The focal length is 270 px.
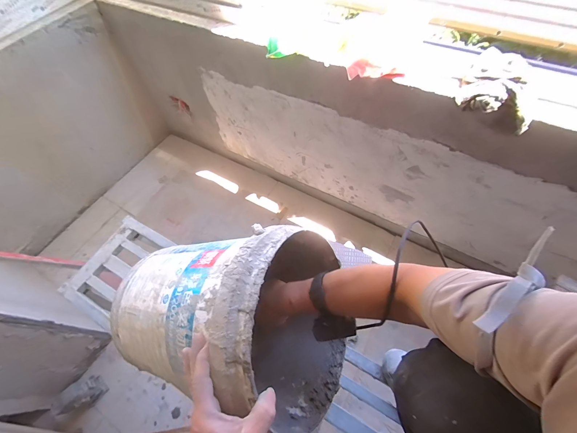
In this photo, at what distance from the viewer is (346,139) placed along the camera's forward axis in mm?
1119

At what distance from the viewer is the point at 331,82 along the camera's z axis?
919mm

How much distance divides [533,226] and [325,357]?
3.397ft

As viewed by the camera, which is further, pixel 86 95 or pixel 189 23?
pixel 86 95

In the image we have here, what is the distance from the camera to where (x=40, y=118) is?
129.1 centimetres

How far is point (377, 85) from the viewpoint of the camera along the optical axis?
0.856 meters

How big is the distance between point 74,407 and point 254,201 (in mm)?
1196

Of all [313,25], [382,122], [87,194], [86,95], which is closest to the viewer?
[313,25]

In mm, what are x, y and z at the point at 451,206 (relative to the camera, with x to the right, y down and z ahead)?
(700, -43, 1140)

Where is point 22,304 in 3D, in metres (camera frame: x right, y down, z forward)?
(-0.944, 0.314, 0.945)

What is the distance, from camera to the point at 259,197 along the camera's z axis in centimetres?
163.3

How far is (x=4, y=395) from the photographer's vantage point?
929 millimetres

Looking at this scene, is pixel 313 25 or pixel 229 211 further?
pixel 229 211

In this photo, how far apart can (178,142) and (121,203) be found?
0.530m

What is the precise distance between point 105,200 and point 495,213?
79.79 inches

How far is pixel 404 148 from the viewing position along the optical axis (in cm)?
100.7

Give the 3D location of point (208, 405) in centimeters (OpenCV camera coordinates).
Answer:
(-8.9, 21.0, 29.6)

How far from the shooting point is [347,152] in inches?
46.12

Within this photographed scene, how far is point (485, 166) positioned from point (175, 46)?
4.393 feet

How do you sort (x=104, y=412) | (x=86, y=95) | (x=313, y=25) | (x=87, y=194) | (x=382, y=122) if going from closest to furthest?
(x=313, y=25) < (x=382, y=122) < (x=104, y=412) < (x=86, y=95) < (x=87, y=194)

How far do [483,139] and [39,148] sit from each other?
1945 millimetres

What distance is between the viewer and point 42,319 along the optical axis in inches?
38.09
